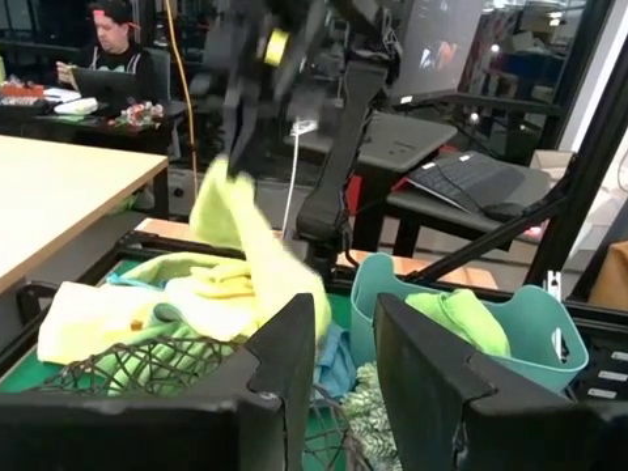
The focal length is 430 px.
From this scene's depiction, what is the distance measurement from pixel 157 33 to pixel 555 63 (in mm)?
2894

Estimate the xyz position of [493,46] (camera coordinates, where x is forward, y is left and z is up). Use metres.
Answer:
(3.174, -1.323, 1.395)

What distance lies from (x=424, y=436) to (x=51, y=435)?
0.190 feet

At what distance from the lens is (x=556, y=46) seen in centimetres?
310.9

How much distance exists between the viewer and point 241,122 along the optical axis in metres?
0.424

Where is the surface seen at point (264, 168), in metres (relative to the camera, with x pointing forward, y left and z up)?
(0.450, 0.053, 0.071)

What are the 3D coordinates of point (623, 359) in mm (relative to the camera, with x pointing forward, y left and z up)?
(721, -517, -207)

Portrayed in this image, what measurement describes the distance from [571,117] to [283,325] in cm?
369.3

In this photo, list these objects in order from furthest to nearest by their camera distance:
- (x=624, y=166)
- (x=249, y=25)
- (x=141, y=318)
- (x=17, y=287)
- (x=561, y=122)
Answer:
(x=561, y=122), (x=624, y=166), (x=17, y=287), (x=141, y=318), (x=249, y=25)

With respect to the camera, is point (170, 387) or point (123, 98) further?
point (123, 98)

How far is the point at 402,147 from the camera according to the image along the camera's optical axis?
1139mm

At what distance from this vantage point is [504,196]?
1052 mm

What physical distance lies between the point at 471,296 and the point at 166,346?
387mm

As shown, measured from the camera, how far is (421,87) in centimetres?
102.9

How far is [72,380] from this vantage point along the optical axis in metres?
0.383

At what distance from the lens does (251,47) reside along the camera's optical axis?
390 mm

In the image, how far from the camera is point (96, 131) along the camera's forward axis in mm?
1814

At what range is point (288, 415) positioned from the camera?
58 millimetres

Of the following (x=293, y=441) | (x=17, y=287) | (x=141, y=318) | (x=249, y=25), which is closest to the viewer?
(x=293, y=441)

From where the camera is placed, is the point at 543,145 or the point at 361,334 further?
the point at 543,145

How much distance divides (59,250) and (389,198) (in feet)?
2.346

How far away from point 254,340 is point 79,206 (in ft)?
3.077

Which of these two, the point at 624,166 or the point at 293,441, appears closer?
the point at 293,441
